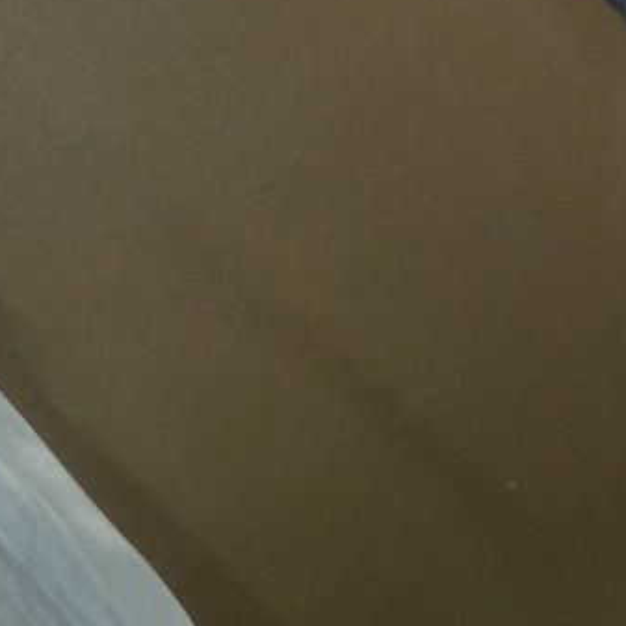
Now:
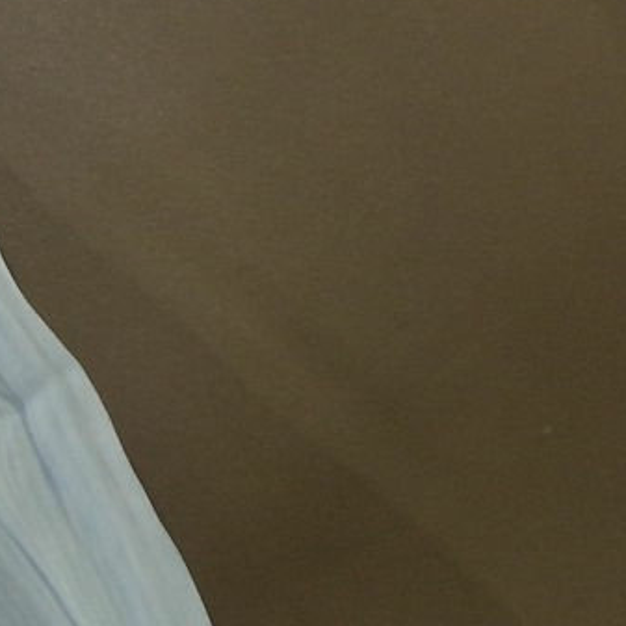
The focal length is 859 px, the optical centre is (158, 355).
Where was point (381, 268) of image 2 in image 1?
[323, 297]
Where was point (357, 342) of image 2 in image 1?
[295, 382]
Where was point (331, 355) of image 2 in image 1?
[266, 396]
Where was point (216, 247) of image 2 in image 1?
[136, 272]
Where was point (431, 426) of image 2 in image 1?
[379, 478]
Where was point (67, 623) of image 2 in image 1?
out of view
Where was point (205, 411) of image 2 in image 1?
[120, 460]
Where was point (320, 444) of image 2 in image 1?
[252, 499]
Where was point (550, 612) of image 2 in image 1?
out of view
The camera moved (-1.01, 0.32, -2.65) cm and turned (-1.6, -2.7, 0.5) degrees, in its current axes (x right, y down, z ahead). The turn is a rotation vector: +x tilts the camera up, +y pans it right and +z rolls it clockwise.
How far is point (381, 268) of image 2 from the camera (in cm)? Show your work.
Same point in image 1: (323, 297)
Lens distortion: small
Corrected for the turn = (323, 297) rotated by (1.6, 2.7, -0.5) degrees = (365, 270)
Parallax in x = 365 − 381 = -16 px
Pixels from centre = 365 − 158 = 207 px
Depth = (focal length × move right − pixels from centre × move ahead) ÷ parallax = (859 × (-1.01) − 207 × (-2.65)) ÷ (-16) = (-867.59 − (-548.55)) ÷ (-16) = -319.04 ÷ (-16) = 19.9 cm
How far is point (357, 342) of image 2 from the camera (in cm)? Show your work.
Same point in image 1: (295, 382)
Lens distortion: small
Corrected for the turn = (295, 382) rotated by (1.6, 2.7, -0.5) degrees = (337, 357)
Parallax in x = 337 − 357 = -20 px
Pixels from centre = 337 − 158 = 179 px
Depth = (focal length × move right − pixels from centre × move ahead) ÷ parallax = (859 × (-1.01) − 179 × (-2.65)) ÷ (-20) = (-867.59 − (-474.35)) ÷ (-20) = -393.24 ÷ (-20) = 19.7 cm
